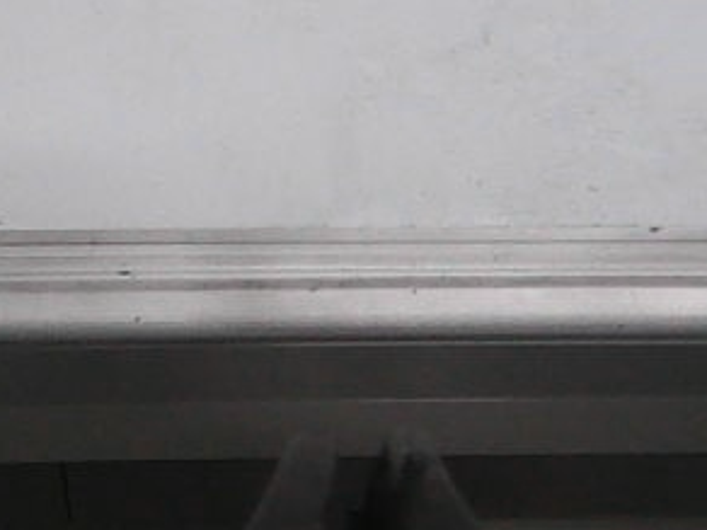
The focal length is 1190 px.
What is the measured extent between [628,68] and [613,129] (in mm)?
11

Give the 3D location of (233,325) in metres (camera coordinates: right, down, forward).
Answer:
(-0.020, 0.010, 0.200)

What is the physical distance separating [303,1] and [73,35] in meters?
0.041

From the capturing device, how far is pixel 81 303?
200 mm

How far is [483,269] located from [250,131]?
4.8 centimetres

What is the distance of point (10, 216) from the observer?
0.206 metres

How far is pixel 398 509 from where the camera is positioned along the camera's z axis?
0.318ft

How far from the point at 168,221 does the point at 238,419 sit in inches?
1.42

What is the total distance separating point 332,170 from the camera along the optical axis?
8.26 inches

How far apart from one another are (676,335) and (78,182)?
0.351 feet

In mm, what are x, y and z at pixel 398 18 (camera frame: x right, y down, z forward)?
(8, -44, 211)

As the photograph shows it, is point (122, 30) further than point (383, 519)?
Yes

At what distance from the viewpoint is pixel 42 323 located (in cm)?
19.8

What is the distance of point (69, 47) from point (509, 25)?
7.8 cm

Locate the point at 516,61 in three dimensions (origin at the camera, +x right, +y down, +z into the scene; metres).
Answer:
(0.029, -0.037, 0.212)

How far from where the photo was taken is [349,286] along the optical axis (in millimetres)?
207

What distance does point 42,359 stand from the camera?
0.636ft

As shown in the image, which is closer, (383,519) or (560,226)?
(383,519)

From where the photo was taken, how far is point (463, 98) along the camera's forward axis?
212mm

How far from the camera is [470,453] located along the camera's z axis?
0.695ft
